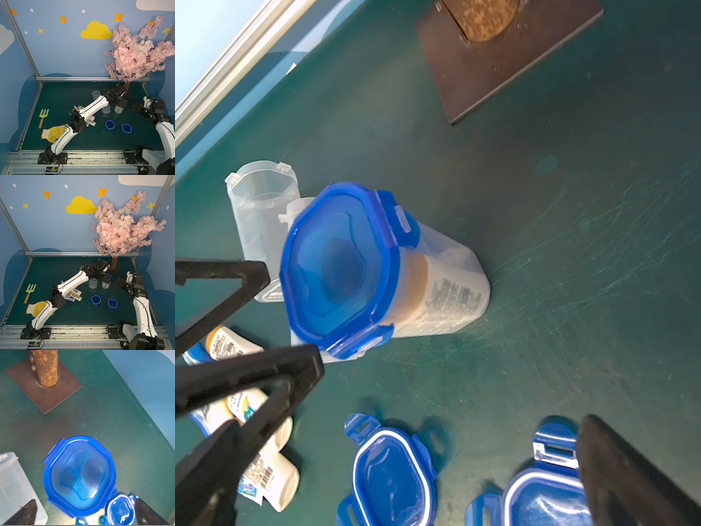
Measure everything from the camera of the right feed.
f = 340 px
[request] What is the current distance between the fingertips and the blue lid near <337, 269>?
a. 7.6 cm
b. 10.8 cm
c. 15.3 cm
[reply] b.
